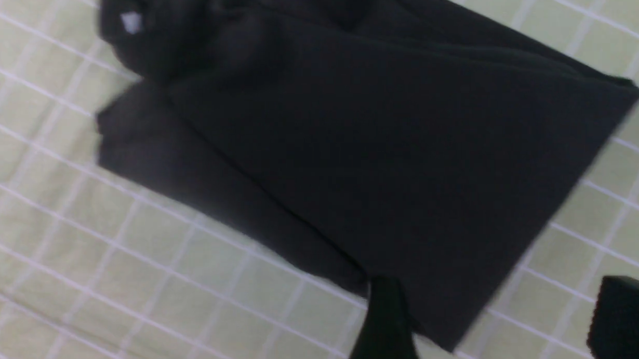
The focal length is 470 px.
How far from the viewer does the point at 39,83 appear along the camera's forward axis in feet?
1.27

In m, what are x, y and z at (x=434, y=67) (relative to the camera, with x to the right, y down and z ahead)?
(0.086, -0.084, 0.353)

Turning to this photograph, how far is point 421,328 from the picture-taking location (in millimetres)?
337

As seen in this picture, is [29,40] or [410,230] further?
[29,40]

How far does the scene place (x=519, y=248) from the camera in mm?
340

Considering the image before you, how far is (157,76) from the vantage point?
14.57 inches

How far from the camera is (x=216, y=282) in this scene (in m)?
0.36

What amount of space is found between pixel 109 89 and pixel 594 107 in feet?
1.22

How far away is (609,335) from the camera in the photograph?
101 millimetres

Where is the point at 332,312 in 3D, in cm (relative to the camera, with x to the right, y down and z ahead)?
(1.0, 10.0, 35.2)

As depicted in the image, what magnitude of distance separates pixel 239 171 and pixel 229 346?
0.13 meters

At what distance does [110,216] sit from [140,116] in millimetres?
81

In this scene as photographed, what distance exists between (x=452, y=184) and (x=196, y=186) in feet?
0.63

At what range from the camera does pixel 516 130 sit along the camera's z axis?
1.140ft

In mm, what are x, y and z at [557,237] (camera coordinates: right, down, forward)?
(177, 43, 348)

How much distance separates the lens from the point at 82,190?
14.74 inches

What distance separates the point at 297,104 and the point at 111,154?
0.497ft

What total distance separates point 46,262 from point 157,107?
0.486 ft

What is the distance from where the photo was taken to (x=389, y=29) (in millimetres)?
365
